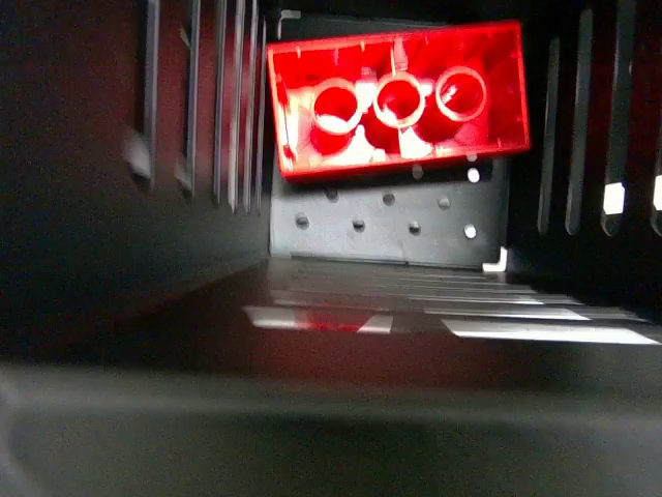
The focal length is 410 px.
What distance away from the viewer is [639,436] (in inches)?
1.29

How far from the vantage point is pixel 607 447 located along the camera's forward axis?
0.036 m

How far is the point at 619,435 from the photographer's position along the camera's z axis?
3.5 cm

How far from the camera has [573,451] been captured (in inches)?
1.56

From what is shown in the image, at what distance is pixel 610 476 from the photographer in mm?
36

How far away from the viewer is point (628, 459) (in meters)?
0.034

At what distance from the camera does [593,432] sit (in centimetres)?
3.7
